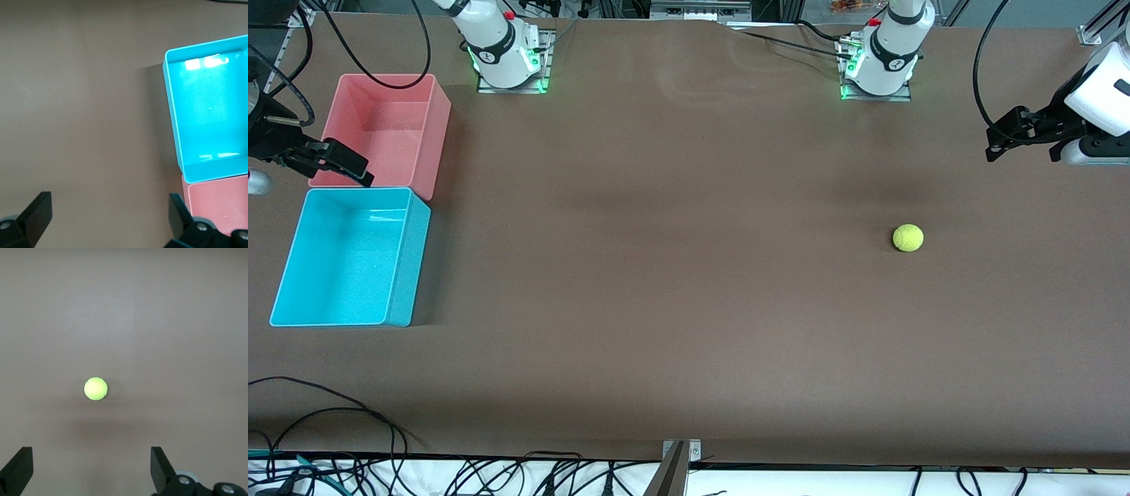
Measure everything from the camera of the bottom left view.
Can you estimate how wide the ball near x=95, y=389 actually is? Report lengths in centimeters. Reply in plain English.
Probably around 6.7 centimeters.
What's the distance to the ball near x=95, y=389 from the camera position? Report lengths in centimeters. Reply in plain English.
Close to 56.0 centimeters.
